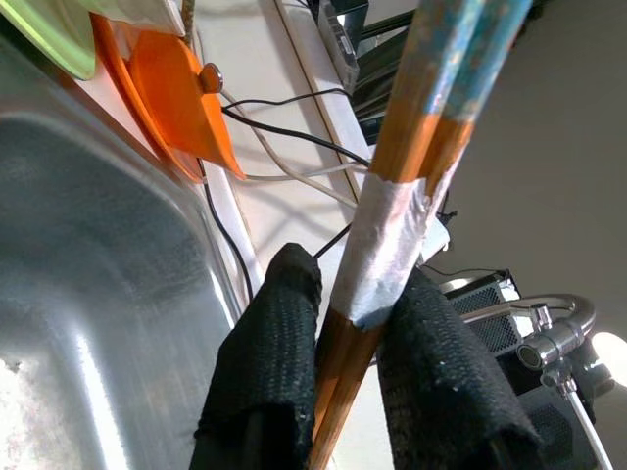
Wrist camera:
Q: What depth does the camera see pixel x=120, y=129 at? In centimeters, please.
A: 27.3 cm
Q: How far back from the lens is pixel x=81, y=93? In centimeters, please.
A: 22.6 cm
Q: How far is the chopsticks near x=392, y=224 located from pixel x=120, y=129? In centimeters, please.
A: 26.4 cm
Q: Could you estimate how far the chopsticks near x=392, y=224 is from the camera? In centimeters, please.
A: 6.4 cm
